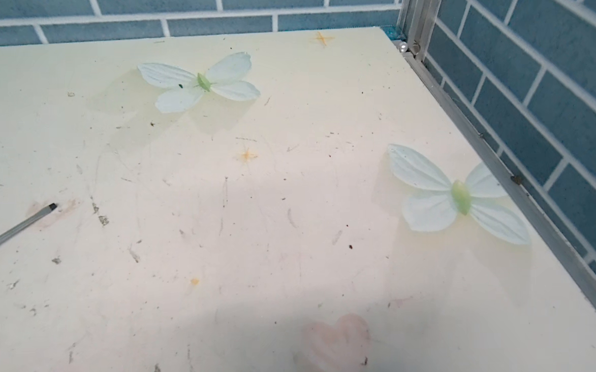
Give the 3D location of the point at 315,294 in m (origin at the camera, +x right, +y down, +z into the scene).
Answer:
(0.011, 0.059, 0.196)

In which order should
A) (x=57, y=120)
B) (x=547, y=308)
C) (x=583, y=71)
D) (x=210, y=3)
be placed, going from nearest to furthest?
(x=547, y=308) → (x=583, y=71) → (x=57, y=120) → (x=210, y=3)

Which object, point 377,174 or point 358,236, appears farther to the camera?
point 377,174

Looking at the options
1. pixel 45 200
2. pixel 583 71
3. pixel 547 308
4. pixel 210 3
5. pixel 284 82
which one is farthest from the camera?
pixel 210 3

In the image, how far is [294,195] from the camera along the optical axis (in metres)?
0.246

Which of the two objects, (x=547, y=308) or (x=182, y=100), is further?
(x=182, y=100)

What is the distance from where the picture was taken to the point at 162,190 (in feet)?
0.804

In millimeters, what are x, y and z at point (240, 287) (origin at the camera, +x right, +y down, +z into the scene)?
(-33, 56, 198)

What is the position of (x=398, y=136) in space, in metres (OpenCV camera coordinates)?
(0.088, -0.039, 0.297)

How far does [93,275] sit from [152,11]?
11.90 inches

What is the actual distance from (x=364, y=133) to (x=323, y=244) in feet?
0.387

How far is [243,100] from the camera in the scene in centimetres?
32.1

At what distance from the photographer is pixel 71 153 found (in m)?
0.267

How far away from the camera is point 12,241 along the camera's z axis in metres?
0.214

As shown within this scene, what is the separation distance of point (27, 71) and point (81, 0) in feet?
0.308

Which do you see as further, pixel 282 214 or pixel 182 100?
pixel 182 100

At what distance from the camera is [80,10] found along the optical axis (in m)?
0.381

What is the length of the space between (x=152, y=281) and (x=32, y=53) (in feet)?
0.954

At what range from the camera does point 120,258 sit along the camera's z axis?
8.19 inches

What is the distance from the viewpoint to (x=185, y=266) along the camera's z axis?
0.206 meters

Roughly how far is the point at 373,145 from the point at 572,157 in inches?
6.42

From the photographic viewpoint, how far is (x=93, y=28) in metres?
0.395

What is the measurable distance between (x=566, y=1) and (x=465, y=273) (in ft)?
0.718
